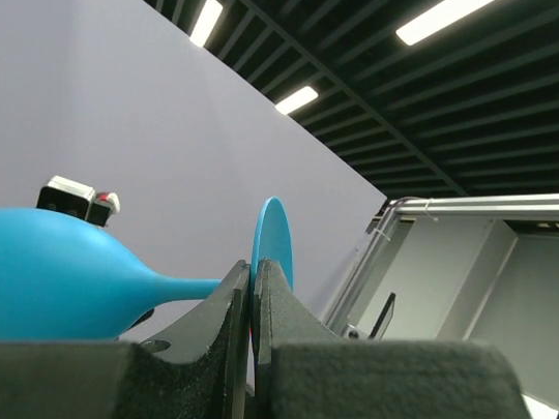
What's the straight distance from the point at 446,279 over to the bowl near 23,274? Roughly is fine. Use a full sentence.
The estimated distance from the bowl near 23,274 to the point at 446,279 is 335 cm.
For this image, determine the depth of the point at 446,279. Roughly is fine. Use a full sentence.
Relative to the camera, the point at 446,279 sits at a depth of 315 cm.
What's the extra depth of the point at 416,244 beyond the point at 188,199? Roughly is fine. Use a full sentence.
The camera's distance to the point at 416,244 is greater than its distance to the point at 188,199 by 283 cm.
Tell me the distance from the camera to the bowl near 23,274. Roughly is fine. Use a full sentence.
The range from the camera to the bowl near 23,274 is 15 cm.
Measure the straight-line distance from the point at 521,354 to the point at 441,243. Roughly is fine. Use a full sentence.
As the crow flies, the point at 521,354 to the point at 441,243 is 104 cm.
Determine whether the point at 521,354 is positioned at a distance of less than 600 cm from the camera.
Yes.
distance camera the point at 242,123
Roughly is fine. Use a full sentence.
By my estimate, the point at 242,123 is 85 cm from the camera.
